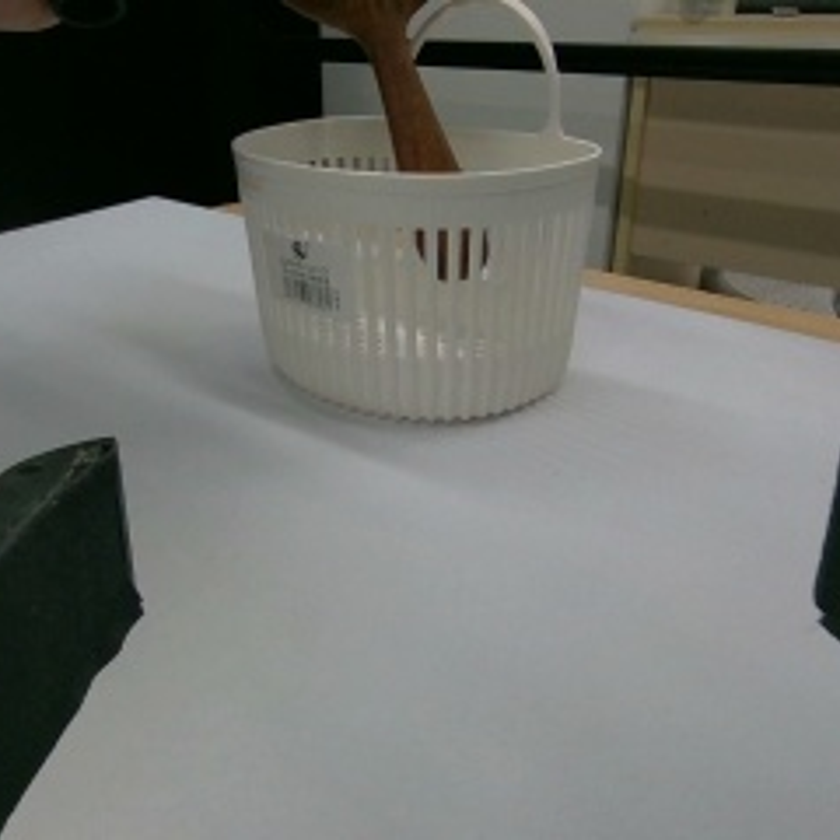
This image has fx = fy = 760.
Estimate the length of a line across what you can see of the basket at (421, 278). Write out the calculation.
Real span ≈ 15.3 cm
Edges: (261, 315), (599, 162)
Span in the image = √((599 - 261)² + (315 - 162)²) = 371 px
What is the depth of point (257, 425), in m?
0.316
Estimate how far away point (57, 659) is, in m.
0.071
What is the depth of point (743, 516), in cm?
25.8
